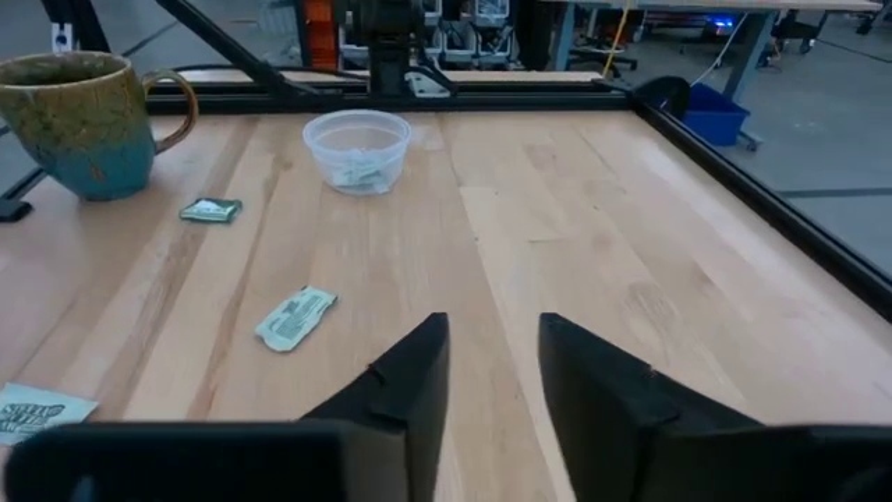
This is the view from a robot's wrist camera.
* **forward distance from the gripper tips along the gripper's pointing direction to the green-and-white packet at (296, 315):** 18.4 cm
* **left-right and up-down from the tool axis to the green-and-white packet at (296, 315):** Left by 11.8 cm, down by 9.7 cm
